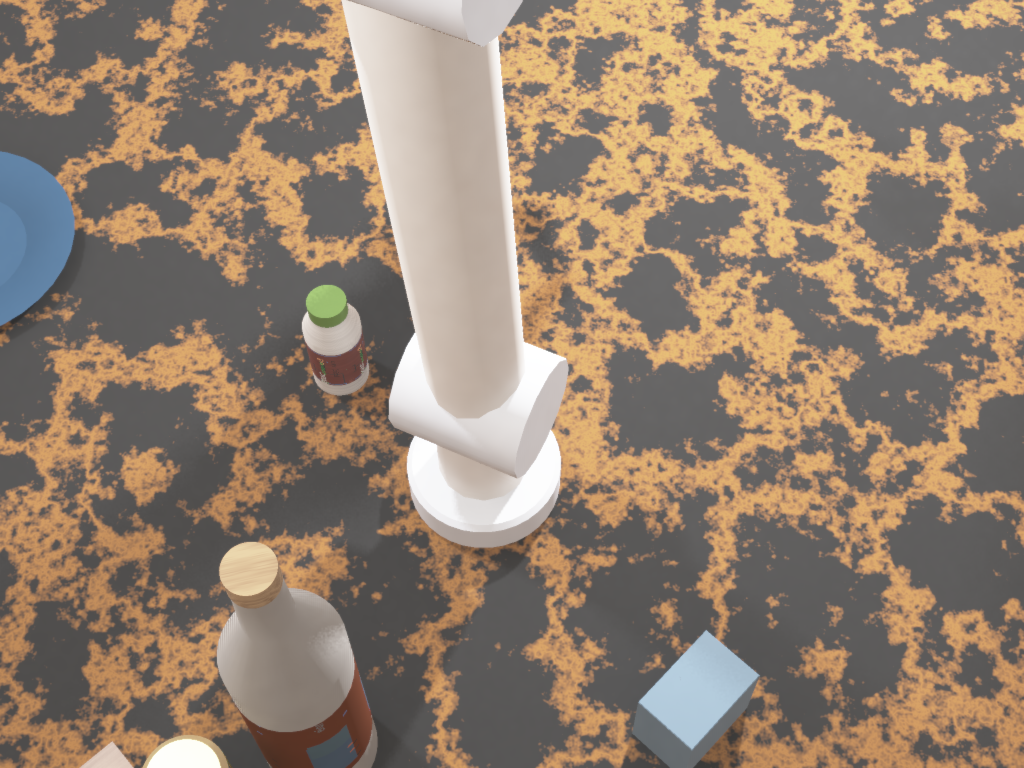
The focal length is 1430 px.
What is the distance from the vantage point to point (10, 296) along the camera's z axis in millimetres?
1171

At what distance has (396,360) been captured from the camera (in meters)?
1.148

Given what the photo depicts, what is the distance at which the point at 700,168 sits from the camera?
1246 millimetres

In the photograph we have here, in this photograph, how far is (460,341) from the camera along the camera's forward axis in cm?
84.2

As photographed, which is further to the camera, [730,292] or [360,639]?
[730,292]

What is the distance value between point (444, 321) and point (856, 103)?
616mm

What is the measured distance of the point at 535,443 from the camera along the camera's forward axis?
97.6cm

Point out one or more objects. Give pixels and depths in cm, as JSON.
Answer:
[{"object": "bottle", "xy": [334, 341], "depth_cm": 106.9}]

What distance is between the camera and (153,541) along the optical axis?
1.068 meters

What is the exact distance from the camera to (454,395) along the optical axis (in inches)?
35.80

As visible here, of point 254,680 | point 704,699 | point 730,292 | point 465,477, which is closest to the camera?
point 254,680

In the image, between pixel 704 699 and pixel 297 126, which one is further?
pixel 297 126

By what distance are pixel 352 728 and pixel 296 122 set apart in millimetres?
601

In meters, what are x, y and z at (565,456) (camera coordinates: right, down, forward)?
(0.041, 0.056, 1.101)

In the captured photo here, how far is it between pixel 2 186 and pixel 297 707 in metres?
0.640

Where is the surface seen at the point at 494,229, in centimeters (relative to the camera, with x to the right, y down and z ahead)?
(-0.9, -8.2, 75.3)

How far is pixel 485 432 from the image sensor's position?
936 mm

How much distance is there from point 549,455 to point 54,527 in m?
0.377
